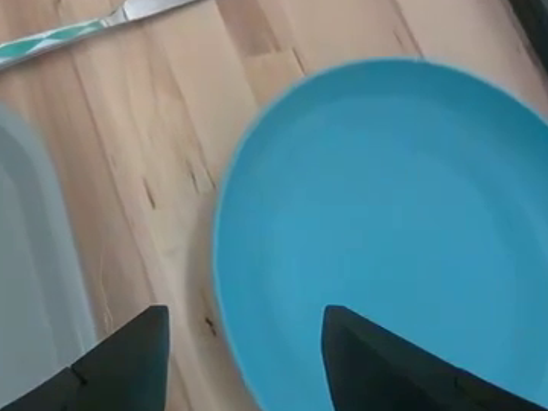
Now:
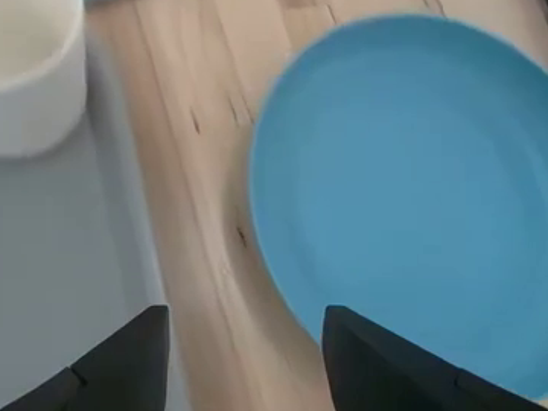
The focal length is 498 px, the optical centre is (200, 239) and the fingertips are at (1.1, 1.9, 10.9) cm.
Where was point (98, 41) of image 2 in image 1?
[25, 106]
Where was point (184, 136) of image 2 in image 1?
[137, 209]
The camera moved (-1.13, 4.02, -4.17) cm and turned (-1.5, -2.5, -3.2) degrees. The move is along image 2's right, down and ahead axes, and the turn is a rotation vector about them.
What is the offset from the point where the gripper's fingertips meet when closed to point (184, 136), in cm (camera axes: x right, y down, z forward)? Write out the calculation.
Match in image 1: (137, 209)
Lens distortion: small
With the camera's turn undone = (137, 209) rotated by (1.5, 2.5, 3.2) degrees = (161, 193)
Disparity in y = 193 − 136 = 57 px
Pixels from centre = 193 − 239 = -46 px
Depth = (focal length × move down − pixels from centre × move ahead) / disparity = (498 × 4.02 − (-46) × (-4.17)) / 57 = (2001.96 − 191.82) / 57 = 1810.14 / 57 = 31.8 cm
Right of the camera = (x − centre x) × depth / focal length = (184 − 200) × 31.8 / 498 = -1.0 cm
Down from the camera = (y − centre y) × depth / focal length = (136 − 239) × 31.8 / 498 = -6.6 cm
Offset = (right, down, depth) − fingertips = (-1.0, -6.6, 31.8) − (1.1, 1.9, 10.9) = (-2.1, -8.5, 20.9) cm
Would closing now pinch that exact spot? no
